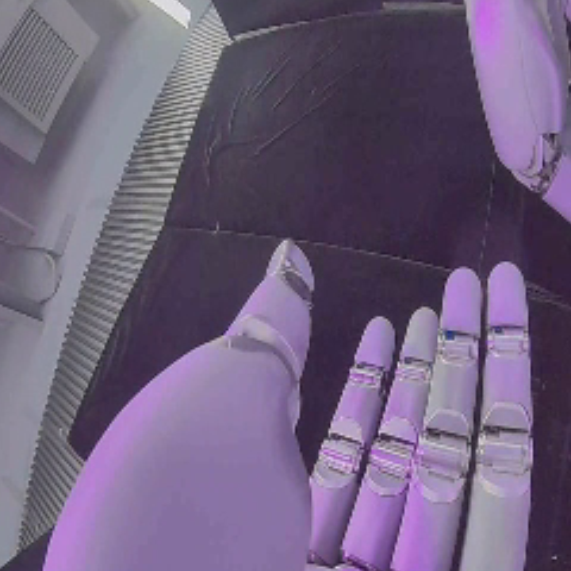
Q1. dist the surface at (34, 381) to the surface at (143, 65)?
A) 1.50 m B) 2.15 m C) 3.08 m D) 4.41 m
A1. A)

Q2. Estimate, in the real 3D scene, the distance from the surface at (113, 215) to the surface at (53, 260).
A) 0.28 m B) 0.43 m C) 0.18 m
A2. B)

Q3. Which object has the greater depth, the surface at (284, 93) or the surface at (329, 158)?
A) the surface at (329, 158) B) the surface at (284, 93)
A3. B)

